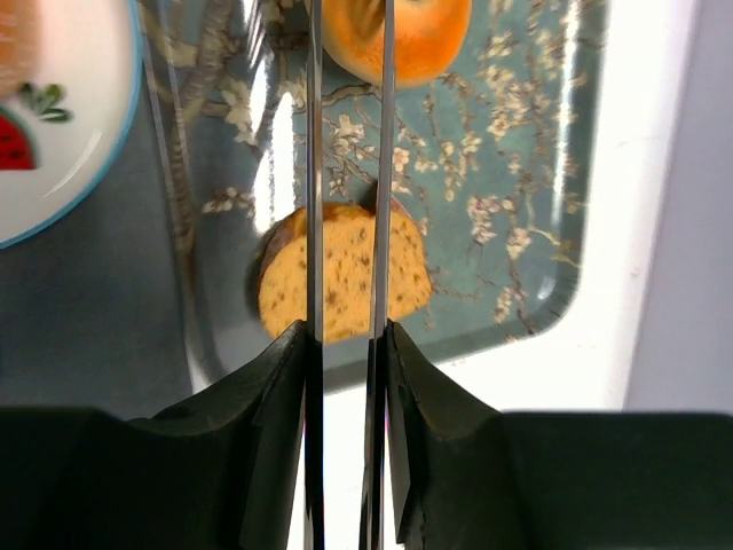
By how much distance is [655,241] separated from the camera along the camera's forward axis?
17.27 inches

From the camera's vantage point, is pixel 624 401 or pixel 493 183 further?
pixel 624 401

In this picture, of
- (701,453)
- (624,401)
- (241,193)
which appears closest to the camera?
(701,453)

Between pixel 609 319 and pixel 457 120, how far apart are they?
0.27 metres

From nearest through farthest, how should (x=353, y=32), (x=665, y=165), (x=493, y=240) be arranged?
(x=353, y=32)
(x=493, y=240)
(x=665, y=165)

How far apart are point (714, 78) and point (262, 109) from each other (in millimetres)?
382

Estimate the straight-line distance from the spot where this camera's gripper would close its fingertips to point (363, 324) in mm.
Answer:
143

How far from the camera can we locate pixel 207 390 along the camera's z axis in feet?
0.29

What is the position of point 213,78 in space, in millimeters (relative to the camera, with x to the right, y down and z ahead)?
(-82, -109, 239)

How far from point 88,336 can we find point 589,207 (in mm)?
366

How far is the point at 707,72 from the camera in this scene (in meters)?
0.38

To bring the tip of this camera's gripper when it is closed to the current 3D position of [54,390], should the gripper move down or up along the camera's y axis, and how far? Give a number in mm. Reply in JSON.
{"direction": "down", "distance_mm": 43}

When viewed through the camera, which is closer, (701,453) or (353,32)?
(701,453)

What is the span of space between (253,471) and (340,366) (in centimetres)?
25.4

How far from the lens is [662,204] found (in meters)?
0.43

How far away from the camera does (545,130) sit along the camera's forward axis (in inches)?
13.34

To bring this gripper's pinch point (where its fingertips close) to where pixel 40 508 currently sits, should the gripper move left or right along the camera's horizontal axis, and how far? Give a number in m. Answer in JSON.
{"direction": "left", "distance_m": 0.016}

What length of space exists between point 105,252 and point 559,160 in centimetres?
32.4

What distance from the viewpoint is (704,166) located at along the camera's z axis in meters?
0.39

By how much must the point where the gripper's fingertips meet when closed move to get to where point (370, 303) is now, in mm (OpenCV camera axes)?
(9, -3, 139)

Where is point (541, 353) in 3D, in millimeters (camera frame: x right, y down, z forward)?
(161, 66, 414)

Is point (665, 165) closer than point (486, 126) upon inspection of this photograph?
No

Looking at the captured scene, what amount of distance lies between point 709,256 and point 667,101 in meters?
0.14

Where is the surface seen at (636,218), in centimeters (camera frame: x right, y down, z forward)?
(25.3, -6.0, 41.8)

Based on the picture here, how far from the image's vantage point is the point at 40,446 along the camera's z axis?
0.107 ft

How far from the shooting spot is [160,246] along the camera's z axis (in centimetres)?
24.4

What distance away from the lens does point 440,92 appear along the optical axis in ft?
0.96
